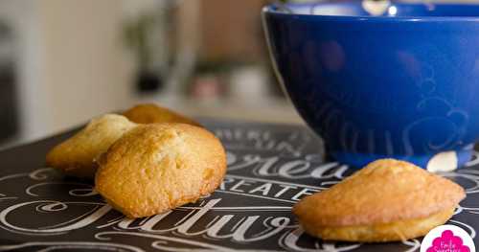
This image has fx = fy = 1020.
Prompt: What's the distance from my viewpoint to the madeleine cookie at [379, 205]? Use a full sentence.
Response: The madeleine cookie at [379, 205] appears at a camera distance of 420 millimetres.

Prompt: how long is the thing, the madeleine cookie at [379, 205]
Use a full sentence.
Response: The length of the madeleine cookie at [379, 205] is about 70 millimetres.

